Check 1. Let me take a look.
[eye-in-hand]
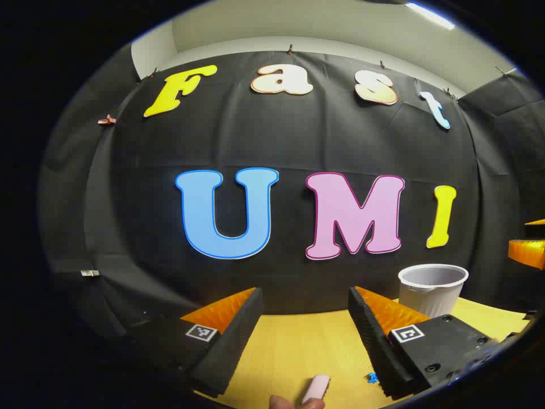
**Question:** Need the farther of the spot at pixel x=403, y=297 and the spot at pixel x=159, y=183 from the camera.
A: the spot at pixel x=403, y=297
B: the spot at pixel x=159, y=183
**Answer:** B: the spot at pixel x=159, y=183

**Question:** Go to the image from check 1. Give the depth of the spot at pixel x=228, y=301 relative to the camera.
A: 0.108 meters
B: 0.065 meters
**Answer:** A: 0.108 meters

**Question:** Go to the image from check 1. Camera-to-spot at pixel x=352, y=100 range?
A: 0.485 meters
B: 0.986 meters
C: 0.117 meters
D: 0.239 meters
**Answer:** A: 0.485 meters

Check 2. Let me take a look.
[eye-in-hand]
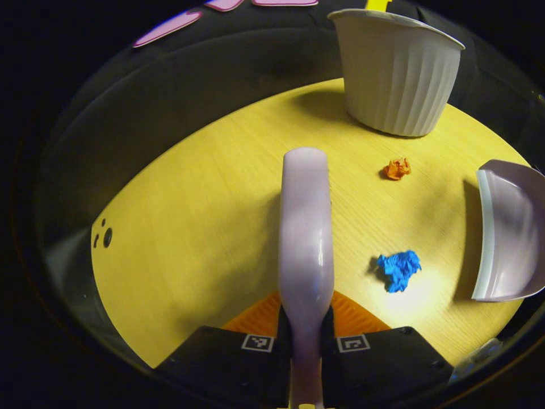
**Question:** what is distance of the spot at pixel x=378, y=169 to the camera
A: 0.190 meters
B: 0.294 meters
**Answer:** A: 0.190 meters

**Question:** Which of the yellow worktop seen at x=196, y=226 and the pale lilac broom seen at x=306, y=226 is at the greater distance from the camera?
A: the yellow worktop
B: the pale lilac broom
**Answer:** A: the yellow worktop

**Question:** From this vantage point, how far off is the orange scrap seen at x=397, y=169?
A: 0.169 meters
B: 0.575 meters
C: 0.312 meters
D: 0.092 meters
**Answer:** A: 0.169 meters

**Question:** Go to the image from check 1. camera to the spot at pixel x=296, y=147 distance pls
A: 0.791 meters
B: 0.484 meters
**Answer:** B: 0.484 meters

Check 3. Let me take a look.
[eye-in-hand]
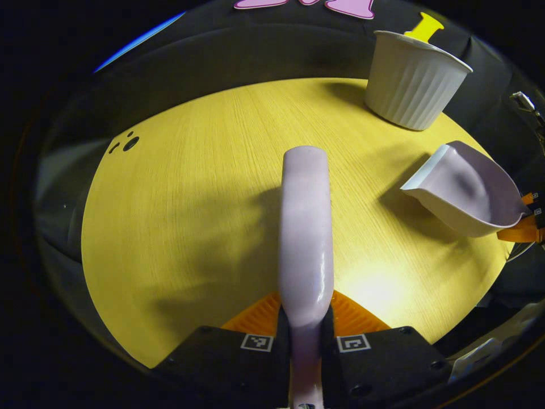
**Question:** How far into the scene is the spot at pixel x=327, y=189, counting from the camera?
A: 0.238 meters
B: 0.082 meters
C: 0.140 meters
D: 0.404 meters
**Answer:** C: 0.140 meters

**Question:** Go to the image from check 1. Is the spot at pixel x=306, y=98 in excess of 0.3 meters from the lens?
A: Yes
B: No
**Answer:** A: Yes

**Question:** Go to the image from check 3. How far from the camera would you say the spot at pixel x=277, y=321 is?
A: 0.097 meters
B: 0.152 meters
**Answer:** A: 0.097 meters

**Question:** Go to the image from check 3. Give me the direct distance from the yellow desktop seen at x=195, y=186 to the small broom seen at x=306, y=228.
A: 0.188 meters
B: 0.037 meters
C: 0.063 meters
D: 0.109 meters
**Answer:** A: 0.188 meters

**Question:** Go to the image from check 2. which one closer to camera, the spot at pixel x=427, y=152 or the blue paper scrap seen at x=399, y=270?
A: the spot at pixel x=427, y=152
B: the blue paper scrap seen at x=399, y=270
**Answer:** B: the blue paper scrap seen at x=399, y=270

